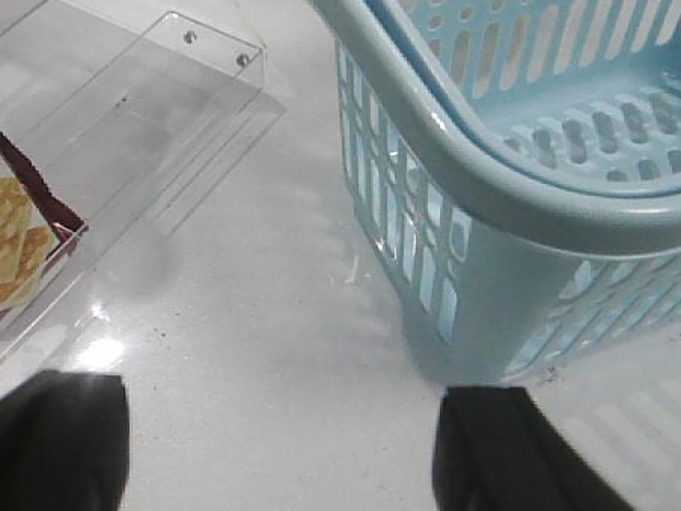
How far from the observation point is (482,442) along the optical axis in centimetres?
9.8

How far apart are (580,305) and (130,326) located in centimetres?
23.0

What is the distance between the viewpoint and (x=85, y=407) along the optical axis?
3.99 inches

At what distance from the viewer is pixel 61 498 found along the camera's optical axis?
0.274 ft

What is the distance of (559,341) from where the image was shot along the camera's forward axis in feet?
1.15

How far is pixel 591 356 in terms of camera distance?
15.64 inches

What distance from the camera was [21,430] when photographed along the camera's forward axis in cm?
9.3

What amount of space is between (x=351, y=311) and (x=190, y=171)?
5.63 inches

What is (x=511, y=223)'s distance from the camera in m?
0.22

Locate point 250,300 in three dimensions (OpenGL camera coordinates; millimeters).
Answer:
(-50, -25, -410)

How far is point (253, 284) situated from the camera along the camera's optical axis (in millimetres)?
416

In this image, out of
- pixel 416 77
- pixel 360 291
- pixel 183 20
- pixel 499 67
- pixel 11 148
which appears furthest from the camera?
pixel 183 20

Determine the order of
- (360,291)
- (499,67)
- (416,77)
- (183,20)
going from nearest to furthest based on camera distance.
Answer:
(416,77) → (360,291) → (499,67) → (183,20)

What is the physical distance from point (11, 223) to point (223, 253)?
117 mm

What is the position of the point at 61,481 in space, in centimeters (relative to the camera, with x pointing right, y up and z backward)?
(-3.3, -2.7, -8.6)

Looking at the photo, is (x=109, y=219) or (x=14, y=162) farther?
(x=109, y=219)

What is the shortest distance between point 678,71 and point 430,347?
270mm

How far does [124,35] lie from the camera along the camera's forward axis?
1.770 feet

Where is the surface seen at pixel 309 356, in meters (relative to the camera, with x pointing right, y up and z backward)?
(-0.016, -0.054, -0.391)

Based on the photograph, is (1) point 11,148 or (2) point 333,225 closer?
(1) point 11,148

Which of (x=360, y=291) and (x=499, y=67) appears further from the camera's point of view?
(x=499, y=67)

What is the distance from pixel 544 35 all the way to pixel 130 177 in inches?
10.51

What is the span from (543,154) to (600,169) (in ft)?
0.11
